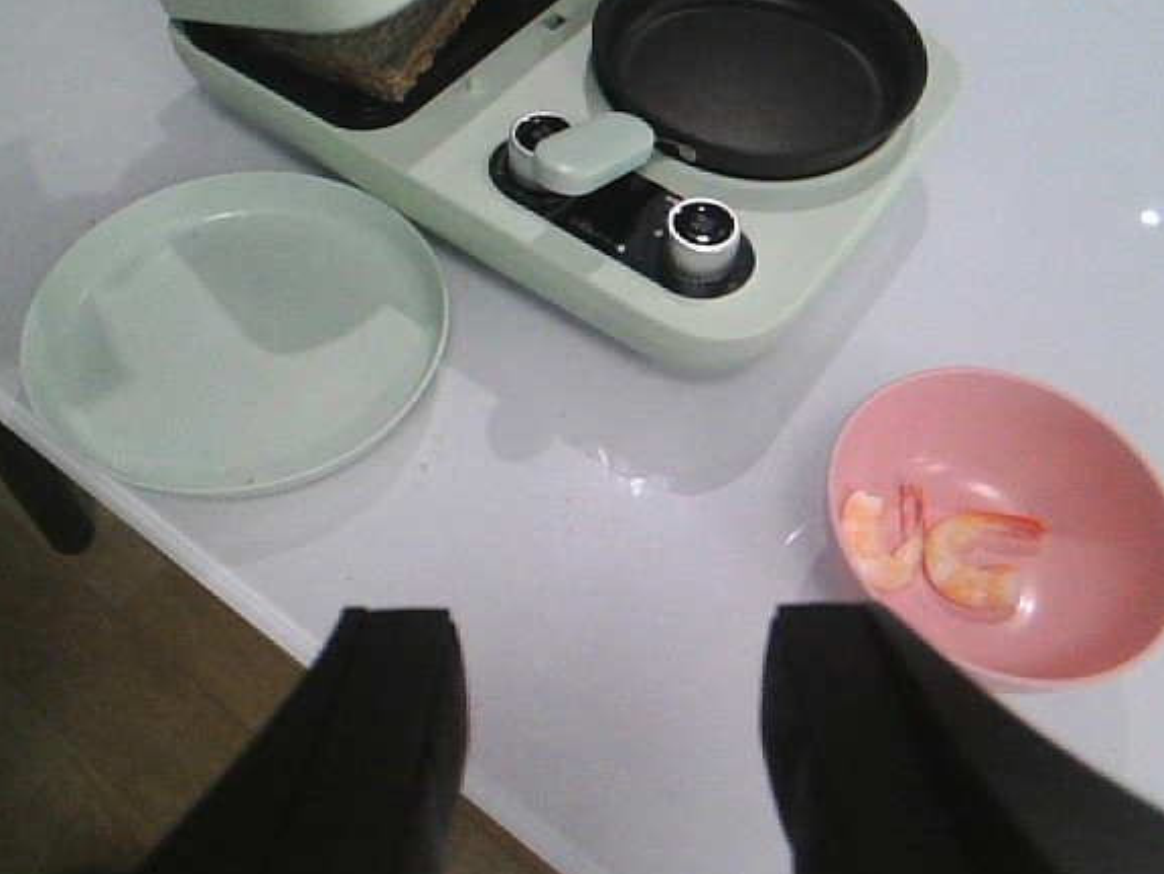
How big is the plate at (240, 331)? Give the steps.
Physical size: about 18.2 cm
Edges: (23, 333), (445, 333)
Size in pixels = 445 - 23 = 422 px
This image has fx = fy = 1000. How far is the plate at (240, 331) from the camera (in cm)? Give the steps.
Distance from the camera = focal length * physical size / size in pixels = 1000 * 18.2 / 422 = 43.1 cm
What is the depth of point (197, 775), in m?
1.098
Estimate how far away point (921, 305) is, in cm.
50.6
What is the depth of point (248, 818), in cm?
8.0
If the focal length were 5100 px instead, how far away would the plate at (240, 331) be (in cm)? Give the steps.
Distance from the camera = focal length * physical size / size in pixels = 5100 * 18.2 / 422 = 220.0 cm
